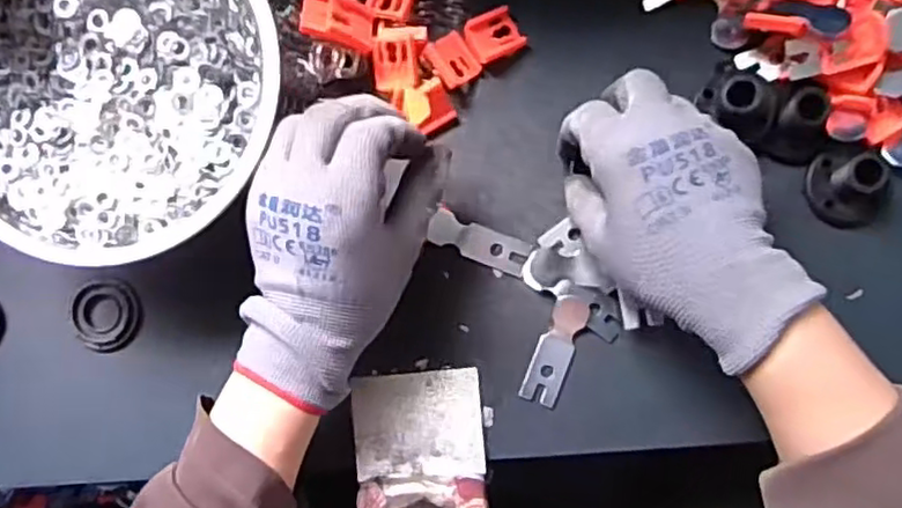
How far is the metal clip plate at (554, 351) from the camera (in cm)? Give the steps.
Endpoints: (577, 295), (534, 402)
Physical size ≈ 6.6 cm
Size in pixels = √((577 - 534)² + (402 - 295)²) = 115 px
Focal length ≈ 740 px
Depth = focal length × physical size / size in pixels = 740 × 6.6 / 115 = 42.5 cm
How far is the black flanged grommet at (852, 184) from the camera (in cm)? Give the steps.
Endpoints: (803, 189), (889, 189)
Physical size ≈ 4.6 cm
Size in pixels = 889 - 803 = 86 px
Depth = focal length × physical size / size in pixels = 740 × 4.6 / 86 = 39.6 cm
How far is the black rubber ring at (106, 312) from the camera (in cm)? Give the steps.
Endpoints: (106, 280), (106, 353)
Physical size ≈ 4.4 cm
Size in pixels = 353 - 280 = 73 px
Depth = focal length × physical size / size in pixels = 740 × 4.4 / 73 = 44.6 cm
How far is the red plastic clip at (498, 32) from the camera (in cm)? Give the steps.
Endpoints: (468, 50), (516, 23)
Physical size ≈ 3.1 cm
Size in pixels = √((516 - 468)² + (50 - 23)²) = 55 px
Depth = focal length × physical size / size in pixels = 740 × 3.1 / 55 = 41.7 cm
